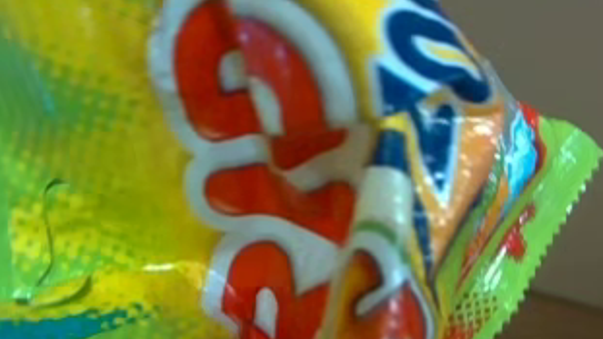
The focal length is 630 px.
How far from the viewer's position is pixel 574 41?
0.21 metres

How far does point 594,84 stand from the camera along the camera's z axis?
0.23 meters

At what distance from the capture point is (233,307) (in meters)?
0.09

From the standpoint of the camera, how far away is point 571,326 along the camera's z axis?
0.48 metres

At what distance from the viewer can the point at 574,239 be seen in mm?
362

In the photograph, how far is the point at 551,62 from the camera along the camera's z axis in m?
0.22
